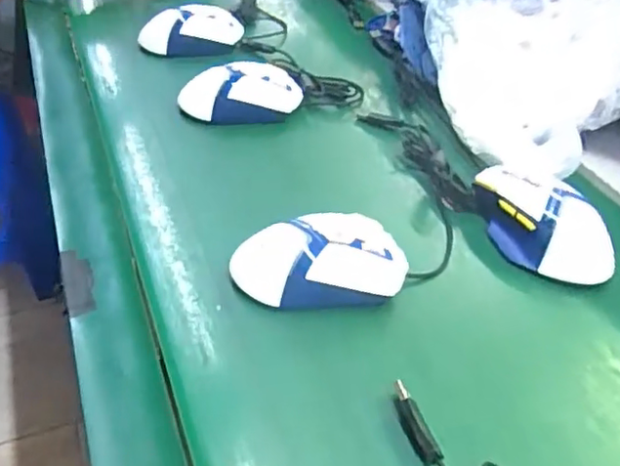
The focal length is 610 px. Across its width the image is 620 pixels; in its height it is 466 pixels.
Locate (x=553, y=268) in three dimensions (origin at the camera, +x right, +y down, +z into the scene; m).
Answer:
(0.182, 0.025, 0.498)

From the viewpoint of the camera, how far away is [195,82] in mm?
627

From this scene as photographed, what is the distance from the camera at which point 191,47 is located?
0.748 m

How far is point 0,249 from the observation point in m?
1.367

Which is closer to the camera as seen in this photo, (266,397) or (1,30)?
(266,397)

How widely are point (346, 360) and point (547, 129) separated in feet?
1.084

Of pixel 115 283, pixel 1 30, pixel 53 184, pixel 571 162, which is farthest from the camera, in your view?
pixel 1 30

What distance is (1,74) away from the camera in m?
1.078

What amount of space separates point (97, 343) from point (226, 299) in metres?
0.097

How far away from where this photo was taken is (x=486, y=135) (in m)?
0.607

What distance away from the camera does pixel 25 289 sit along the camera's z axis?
137.4 cm

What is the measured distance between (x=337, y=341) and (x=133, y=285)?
151 mm

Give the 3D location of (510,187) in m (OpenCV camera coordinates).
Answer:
(0.163, -0.039, 0.532)

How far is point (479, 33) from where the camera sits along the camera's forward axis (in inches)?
26.41

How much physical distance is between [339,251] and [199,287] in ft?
0.348

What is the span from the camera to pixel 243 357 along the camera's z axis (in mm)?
419

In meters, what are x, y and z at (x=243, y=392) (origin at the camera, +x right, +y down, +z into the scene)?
(-0.043, 0.100, 0.400)

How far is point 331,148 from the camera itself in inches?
25.17

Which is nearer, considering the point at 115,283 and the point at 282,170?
the point at 115,283

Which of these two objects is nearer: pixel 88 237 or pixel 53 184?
pixel 88 237

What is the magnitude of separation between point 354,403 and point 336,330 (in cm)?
5.4

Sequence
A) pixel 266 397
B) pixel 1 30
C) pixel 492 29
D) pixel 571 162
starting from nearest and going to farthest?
pixel 266 397 < pixel 571 162 < pixel 492 29 < pixel 1 30

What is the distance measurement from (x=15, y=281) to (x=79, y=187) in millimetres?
986
